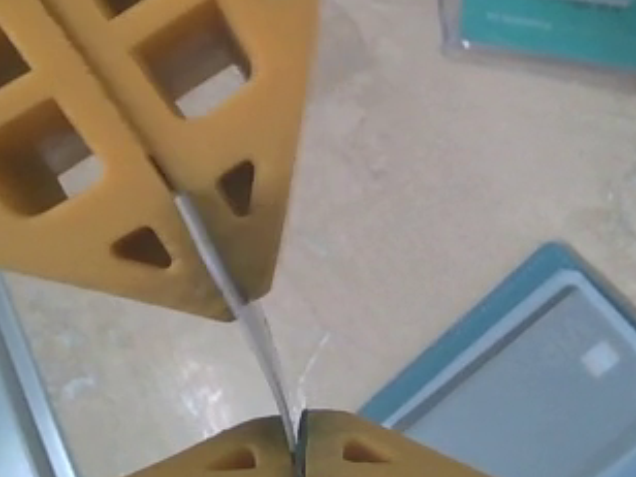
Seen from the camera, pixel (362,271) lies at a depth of 34 cm.
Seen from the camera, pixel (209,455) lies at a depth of 8 cm.
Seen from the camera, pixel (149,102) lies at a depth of 8 cm.
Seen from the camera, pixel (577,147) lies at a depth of 32 cm.
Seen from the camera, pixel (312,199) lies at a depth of 36 cm.
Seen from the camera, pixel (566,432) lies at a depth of 29 cm.
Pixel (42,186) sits 9 cm from the camera.
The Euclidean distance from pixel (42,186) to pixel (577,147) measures 27 cm.
